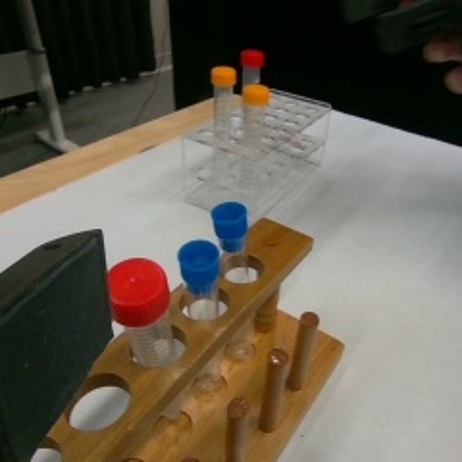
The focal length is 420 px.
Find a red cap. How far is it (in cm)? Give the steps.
Location: (137, 278)
Endpoints: (138, 258), (138, 326)
Size in the image = 326 − 258 = 68 px
Physical size ≈ 2.2 cm
Depth = focal length × physical size / size in the image = 420 × 2.2 / 68 = 13.6 cm
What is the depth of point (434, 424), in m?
0.24
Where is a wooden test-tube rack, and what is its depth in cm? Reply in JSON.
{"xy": [276, 245], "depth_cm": 23.1}
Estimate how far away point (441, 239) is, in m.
0.39
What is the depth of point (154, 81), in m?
2.56
